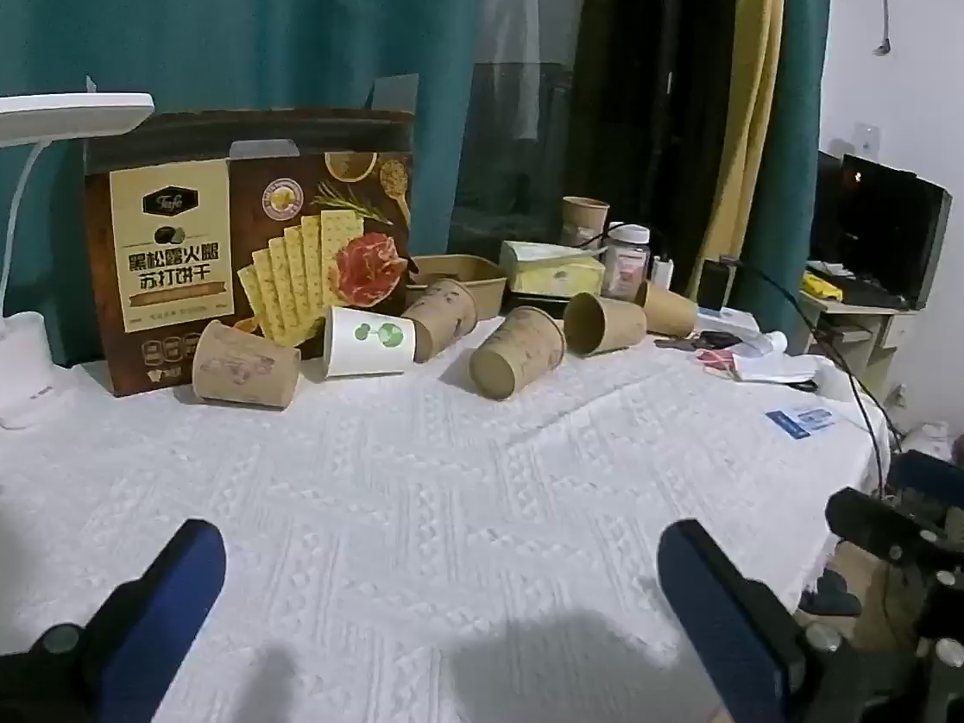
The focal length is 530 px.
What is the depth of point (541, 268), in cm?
67.0
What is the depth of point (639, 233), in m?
0.766
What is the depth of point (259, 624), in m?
0.262
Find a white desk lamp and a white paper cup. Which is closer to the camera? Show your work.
White desk lamp: at (21, 385), depth ≈ 39.8 cm
White paper cup: at (361, 342), depth ≈ 50.0 cm
Depths: 39.8 < 50.0
Closer to the camera: white desk lamp
